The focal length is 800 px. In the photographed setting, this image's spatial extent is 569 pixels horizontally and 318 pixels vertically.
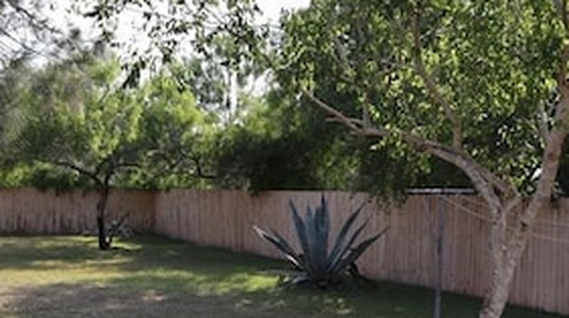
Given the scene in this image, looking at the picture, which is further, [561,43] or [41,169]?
[41,169]

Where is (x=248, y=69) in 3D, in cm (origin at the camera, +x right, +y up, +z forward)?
(-20, 47, 434)

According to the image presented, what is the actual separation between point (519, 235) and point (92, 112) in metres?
14.5

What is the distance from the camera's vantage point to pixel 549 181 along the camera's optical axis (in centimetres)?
404

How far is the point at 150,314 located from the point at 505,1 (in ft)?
18.6

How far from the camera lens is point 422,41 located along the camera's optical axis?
4.25 metres

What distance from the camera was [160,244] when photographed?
1951 centimetres

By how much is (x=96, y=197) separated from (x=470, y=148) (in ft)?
64.8

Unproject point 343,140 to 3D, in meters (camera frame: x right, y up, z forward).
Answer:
(0.82, 0.25, 12.03)

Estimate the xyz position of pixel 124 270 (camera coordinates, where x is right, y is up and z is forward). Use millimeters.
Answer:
(-2708, -1881, 13314)

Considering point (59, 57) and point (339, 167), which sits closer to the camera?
point (59, 57)

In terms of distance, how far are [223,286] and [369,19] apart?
24.5ft

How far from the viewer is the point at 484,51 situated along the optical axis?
405cm

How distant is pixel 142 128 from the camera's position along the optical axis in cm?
1851

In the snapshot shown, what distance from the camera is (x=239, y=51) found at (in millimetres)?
4240

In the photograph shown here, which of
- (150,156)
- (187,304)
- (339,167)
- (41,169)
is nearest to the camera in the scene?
(187,304)

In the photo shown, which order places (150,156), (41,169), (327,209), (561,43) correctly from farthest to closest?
1. (41,169)
2. (150,156)
3. (327,209)
4. (561,43)

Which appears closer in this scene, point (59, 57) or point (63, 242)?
point (59, 57)

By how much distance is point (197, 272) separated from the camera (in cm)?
1294

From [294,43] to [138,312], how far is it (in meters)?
5.27

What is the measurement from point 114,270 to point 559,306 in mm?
7233

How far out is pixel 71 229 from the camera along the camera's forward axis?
23664mm

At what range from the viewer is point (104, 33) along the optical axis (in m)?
4.48
